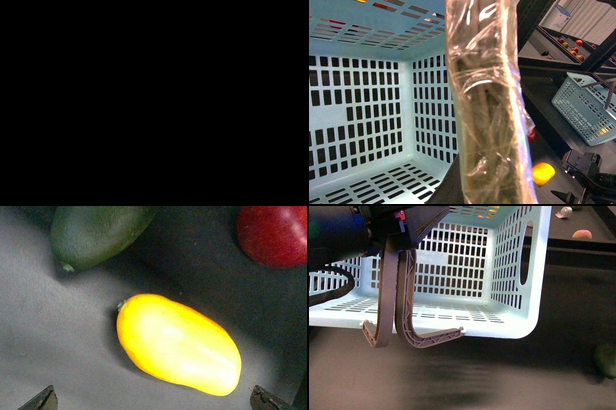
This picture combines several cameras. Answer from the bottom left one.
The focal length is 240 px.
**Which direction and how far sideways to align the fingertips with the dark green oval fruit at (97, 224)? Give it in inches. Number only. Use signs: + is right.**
-1.1

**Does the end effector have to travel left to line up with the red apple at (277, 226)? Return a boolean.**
false

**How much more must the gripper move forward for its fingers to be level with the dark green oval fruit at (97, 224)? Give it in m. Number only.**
0.081

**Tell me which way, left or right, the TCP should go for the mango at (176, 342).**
right

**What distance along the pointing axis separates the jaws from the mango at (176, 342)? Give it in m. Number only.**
0.070

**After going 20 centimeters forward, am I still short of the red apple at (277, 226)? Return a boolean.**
false

